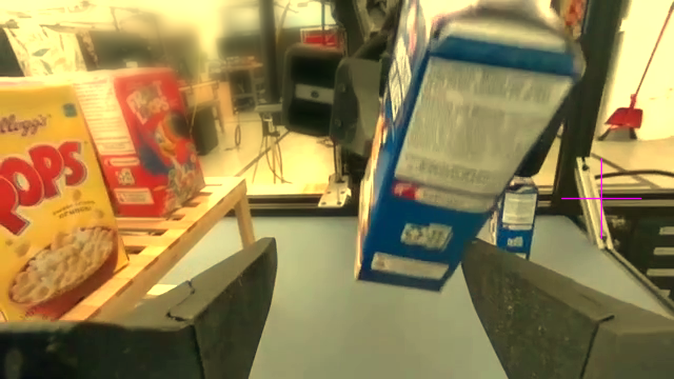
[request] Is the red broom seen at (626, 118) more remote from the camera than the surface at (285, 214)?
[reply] yes
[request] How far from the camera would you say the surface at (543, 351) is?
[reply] I'd estimate 7.0 centimetres.
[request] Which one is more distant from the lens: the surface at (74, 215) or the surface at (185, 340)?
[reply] I think the surface at (74, 215).
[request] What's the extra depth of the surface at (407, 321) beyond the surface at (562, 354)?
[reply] By about 32.8 centimetres.
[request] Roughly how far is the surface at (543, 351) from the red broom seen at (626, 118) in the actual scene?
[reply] approx 438.1 centimetres
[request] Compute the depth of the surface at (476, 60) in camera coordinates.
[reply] Around 8.2 centimetres.
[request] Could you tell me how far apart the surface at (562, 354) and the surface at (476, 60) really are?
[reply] About 6.6 centimetres apart.
